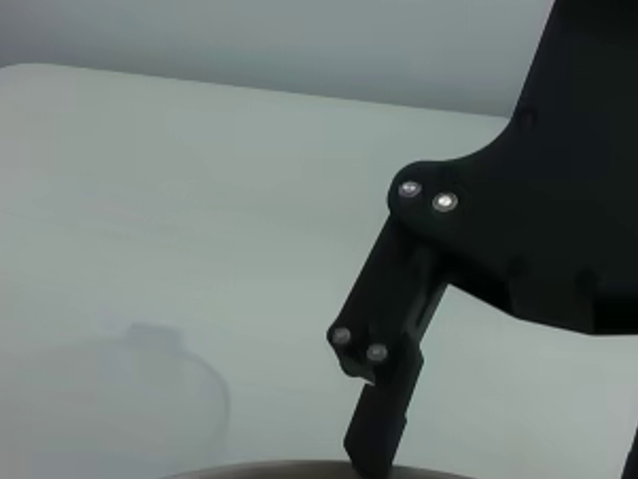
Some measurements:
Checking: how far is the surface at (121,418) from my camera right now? 50.9 cm
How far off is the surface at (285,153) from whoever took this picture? 74.0 cm
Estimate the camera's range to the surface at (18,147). 73.2 cm
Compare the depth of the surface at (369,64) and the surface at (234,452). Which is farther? The surface at (369,64)
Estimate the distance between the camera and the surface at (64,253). 62.7 cm
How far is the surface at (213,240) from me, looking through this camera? 64.5 cm
